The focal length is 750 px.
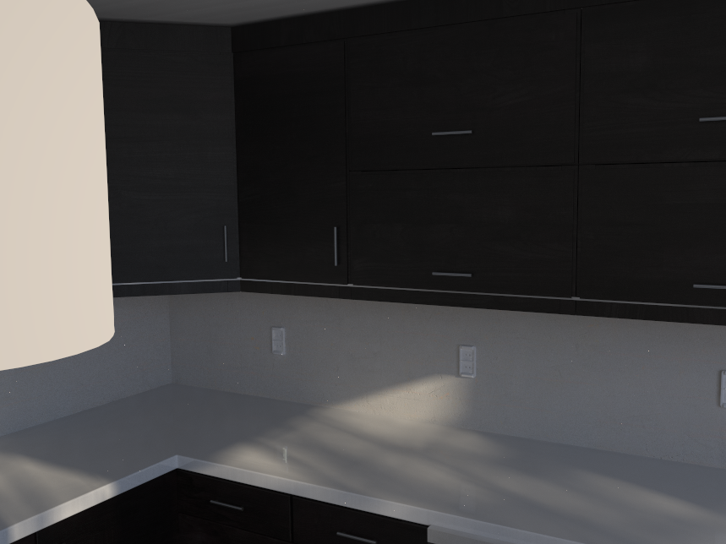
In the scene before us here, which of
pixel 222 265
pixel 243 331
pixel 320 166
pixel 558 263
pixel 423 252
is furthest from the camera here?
pixel 243 331

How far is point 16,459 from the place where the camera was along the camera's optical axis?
93.2 inches

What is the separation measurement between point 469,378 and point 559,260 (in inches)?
27.1

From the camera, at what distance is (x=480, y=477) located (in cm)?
216

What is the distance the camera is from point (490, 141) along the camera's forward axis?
6.97 ft

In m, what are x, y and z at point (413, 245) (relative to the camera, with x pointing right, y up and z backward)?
(0.15, 0.08, -2.28)

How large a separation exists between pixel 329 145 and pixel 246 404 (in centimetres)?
114

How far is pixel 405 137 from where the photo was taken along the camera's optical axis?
2255 mm

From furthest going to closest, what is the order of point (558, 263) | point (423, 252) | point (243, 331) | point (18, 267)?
point (243, 331) → point (423, 252) → point (558, 263) → point (18, 267)

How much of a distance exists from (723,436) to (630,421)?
26 centimetres

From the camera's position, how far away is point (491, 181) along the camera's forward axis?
2.13 metres

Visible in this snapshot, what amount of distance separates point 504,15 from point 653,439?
1344 mm

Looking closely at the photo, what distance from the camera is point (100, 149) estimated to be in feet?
0.81

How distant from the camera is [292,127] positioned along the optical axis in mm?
2456

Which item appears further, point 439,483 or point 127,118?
point 127,118

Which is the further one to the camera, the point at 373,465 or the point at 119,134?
the point at 119,134

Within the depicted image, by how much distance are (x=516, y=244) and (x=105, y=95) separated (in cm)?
141

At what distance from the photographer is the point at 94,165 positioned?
0.24 metres

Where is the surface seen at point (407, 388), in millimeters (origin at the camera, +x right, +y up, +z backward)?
(163, -422, -2715)

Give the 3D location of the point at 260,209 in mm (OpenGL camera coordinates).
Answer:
(-348, 211, -2554)

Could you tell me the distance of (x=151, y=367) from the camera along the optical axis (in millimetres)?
3201

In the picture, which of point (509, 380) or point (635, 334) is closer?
point (635, 334)

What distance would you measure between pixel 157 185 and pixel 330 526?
1.24 m
